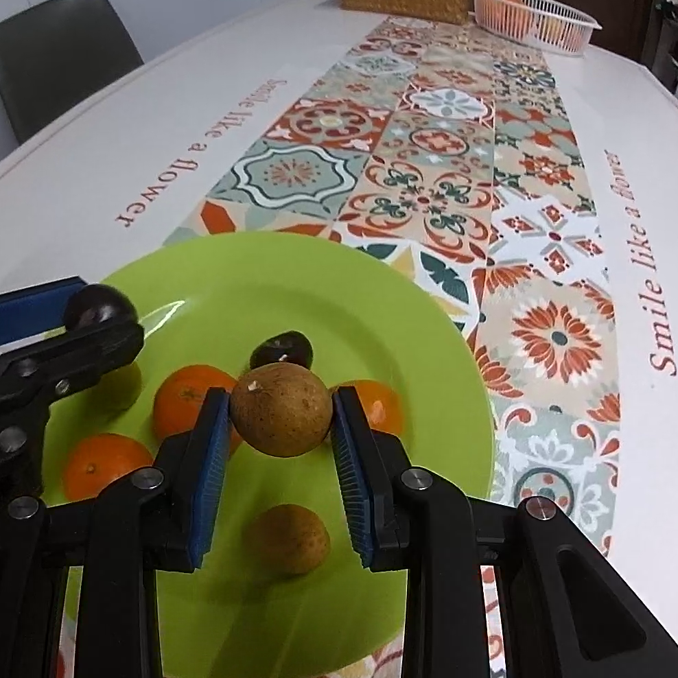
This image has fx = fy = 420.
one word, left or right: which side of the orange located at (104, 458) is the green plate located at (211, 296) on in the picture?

right

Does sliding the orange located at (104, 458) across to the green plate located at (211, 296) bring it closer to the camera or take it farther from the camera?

farther

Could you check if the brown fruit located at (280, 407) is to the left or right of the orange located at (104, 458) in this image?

right

